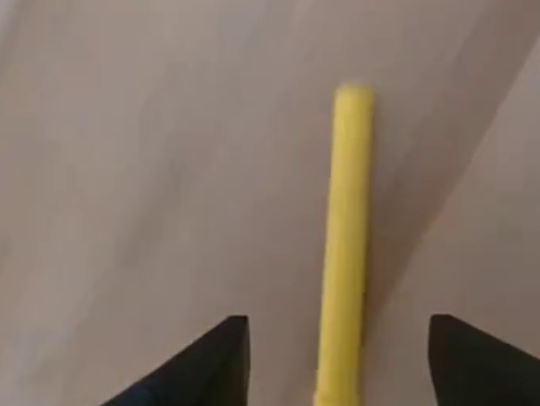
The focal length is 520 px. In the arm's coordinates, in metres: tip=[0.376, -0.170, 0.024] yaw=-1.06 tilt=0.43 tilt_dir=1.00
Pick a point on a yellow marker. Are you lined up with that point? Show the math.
Yellow marker: at (344, 264)
Where the gripper would land: (354, 330)
Error right in the image ≈ -0.002 m
Error up in the image ≈ 0.017 m
Image right, in the arm's axes = (cos(yaw), sin(yaw)) = (cos(-1.06), sin(-1.06)) = (0.489, -0.872)
Image up, in the arm's axes = (-sin(yaw), cos(yaw)) = (0.872, 0.489)
Move = error right × image right + error up × image up = -0.002 × (0.489, -0.872) + 0.017 × (0.872, 0.489) = (0.014, 0.010) m
New position = tip + move = (0.376, -0.170) + (0.014, 0.010) = (0.390, -0.160) m
Length of the move = √(0.014² + 0.010²) = 0.017 m
Lined up (within 0.02 m)? 0.017 < 0.02, so yes
